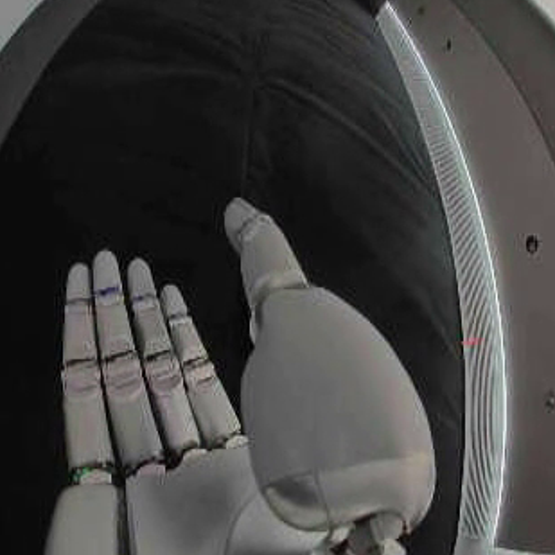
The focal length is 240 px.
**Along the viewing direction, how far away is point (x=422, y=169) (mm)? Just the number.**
1466

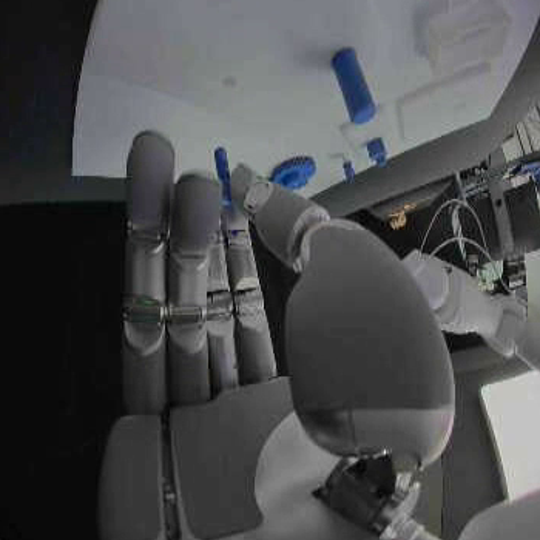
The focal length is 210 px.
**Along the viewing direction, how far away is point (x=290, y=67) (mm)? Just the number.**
112

